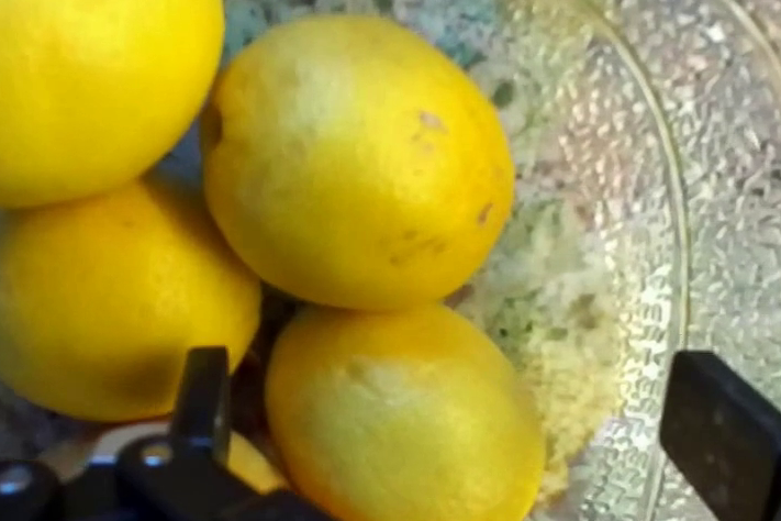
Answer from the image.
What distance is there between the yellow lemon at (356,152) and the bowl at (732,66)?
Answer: 82 millimetres.
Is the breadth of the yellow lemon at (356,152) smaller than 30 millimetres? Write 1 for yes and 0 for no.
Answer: 0
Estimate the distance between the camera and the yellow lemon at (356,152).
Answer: 143 millimetres.
